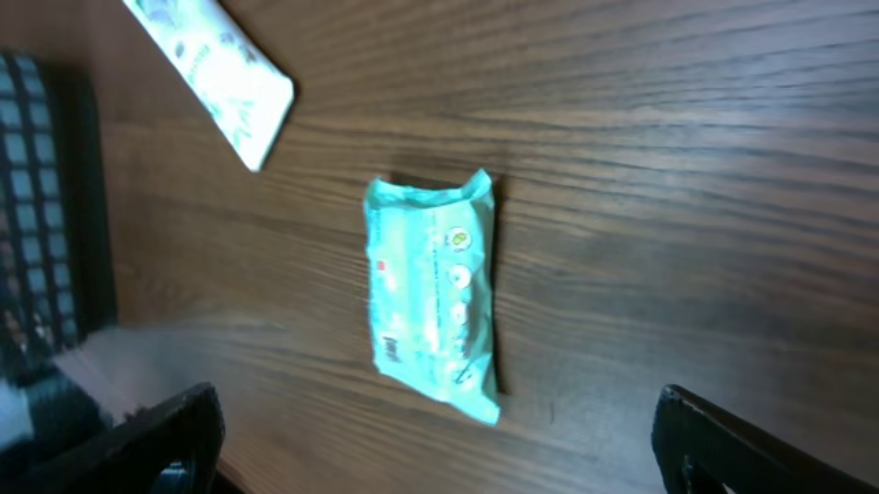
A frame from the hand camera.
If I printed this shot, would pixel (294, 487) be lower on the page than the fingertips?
yes

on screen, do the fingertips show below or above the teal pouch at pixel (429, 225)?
below

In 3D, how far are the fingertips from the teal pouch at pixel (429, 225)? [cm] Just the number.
12

